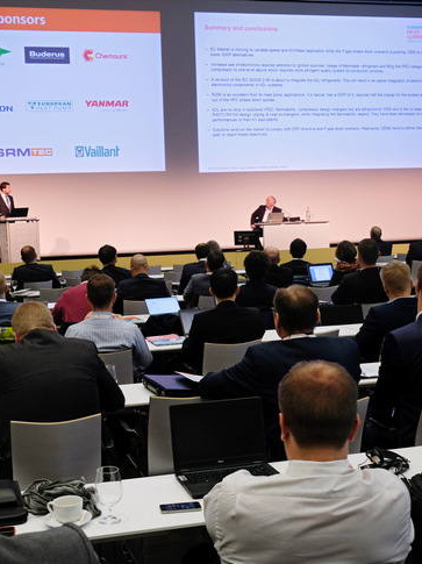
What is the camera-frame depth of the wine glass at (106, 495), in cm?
246.3
